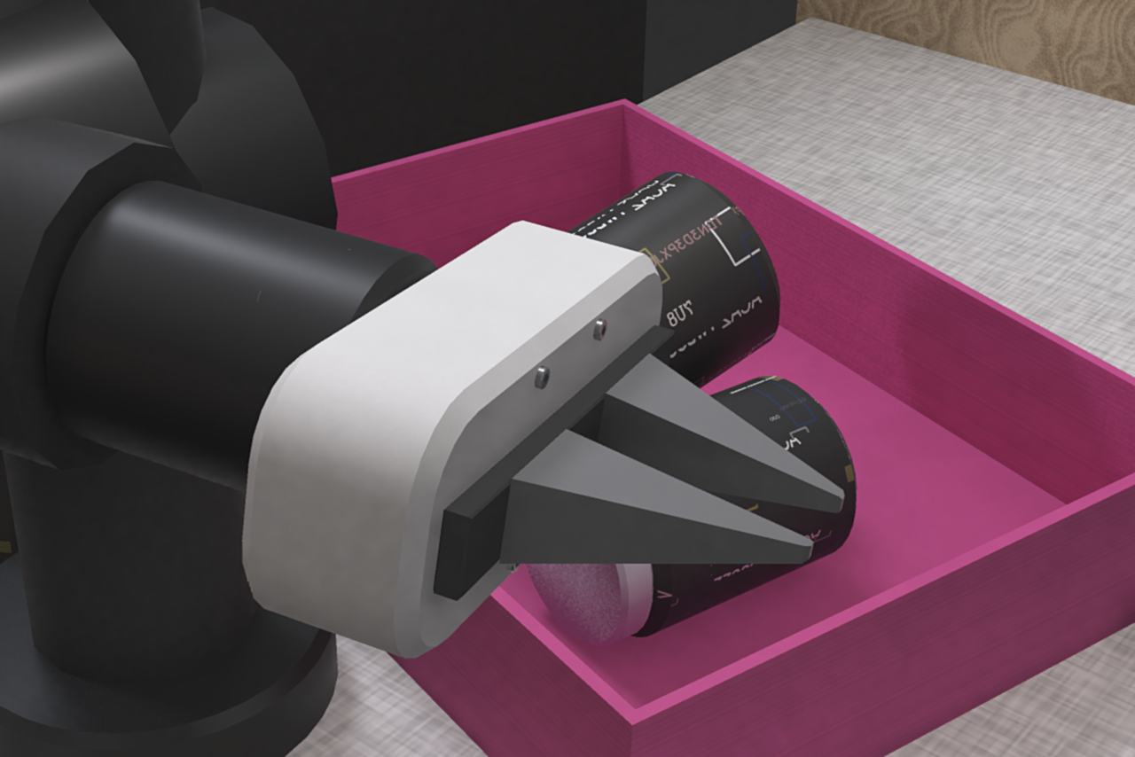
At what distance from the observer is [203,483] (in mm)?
643

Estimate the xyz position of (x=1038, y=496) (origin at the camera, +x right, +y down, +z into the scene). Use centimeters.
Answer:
(20.7, 5.2, 83.5)

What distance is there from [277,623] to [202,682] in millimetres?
40

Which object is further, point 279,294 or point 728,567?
point 728,567

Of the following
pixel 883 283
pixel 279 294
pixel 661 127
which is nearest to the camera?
pixel 279 294

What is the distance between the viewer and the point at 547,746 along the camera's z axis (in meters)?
0.649

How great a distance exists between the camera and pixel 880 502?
0.829 meters

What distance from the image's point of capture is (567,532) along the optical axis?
38.8cm

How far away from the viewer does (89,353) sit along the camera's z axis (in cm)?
42.5

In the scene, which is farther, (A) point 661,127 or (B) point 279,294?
(A) point 661,127

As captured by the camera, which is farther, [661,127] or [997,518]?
[661,127]

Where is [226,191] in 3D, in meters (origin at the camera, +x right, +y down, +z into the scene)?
(-0.105, -0.058, 0.588)

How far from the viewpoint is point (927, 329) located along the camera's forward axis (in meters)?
0.871

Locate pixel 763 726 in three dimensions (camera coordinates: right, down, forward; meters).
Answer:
(0.066, 0.117, 0.639)

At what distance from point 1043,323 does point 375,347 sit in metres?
0.654

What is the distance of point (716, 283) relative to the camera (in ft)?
2.494

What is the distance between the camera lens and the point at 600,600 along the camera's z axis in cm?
71.2

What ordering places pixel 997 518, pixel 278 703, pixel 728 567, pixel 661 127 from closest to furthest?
1. pixel 278 703
2. pixel 728 567
3. pixel 997 518
4. pixel 661 127

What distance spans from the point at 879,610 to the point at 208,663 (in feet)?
0.778

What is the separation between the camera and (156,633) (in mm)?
659

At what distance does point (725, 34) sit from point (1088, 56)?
97.63 inches

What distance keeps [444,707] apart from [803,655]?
14.9 centimetres

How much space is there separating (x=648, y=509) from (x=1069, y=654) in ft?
1.339
